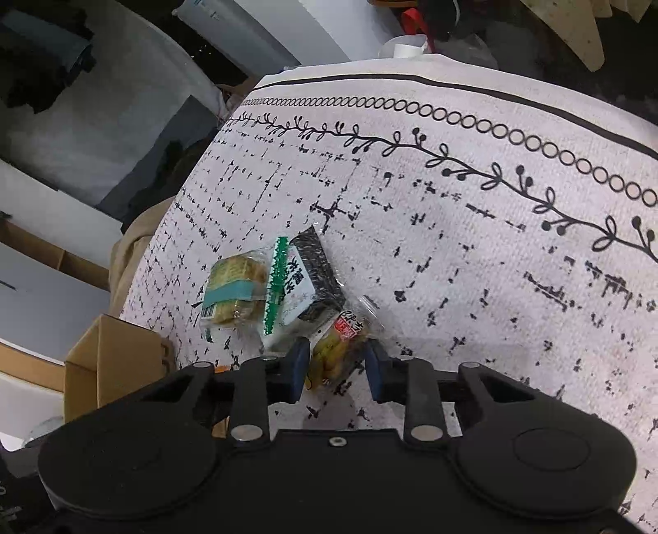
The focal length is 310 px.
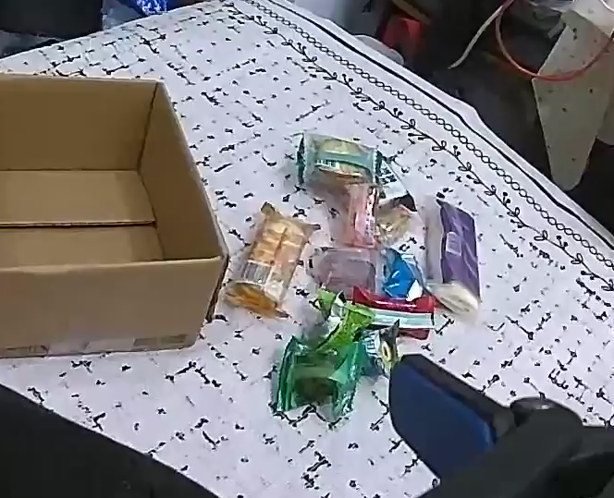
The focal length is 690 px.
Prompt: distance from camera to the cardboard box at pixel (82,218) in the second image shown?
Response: 0.532 metres

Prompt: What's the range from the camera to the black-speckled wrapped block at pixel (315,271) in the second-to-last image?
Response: 0.177 metres

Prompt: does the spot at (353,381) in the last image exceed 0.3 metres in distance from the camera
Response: yes

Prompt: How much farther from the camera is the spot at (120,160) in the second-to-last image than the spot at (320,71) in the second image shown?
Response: 0.646 metres

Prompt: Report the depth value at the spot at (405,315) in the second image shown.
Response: 0.522 metres

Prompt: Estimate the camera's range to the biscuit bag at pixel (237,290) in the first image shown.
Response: 0.182 metres

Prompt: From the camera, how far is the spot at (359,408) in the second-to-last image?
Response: 0.153 metres

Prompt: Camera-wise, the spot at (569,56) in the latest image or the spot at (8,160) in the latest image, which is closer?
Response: the spot at (8,160) in the latest image

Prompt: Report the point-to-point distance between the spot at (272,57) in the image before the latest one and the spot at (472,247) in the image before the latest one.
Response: 1.272 metres

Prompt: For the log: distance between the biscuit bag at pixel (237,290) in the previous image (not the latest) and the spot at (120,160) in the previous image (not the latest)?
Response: 1.862 metres

